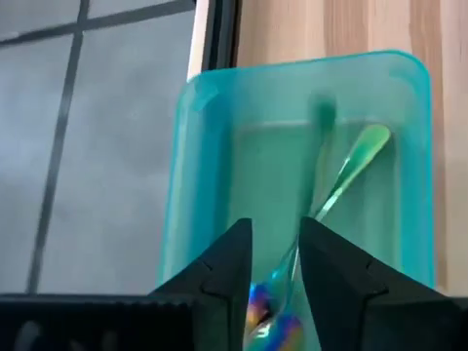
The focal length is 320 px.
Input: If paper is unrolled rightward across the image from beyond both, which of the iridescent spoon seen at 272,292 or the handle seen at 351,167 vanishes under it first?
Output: the iridescent spoon
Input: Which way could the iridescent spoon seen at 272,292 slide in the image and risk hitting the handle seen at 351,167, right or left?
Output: right
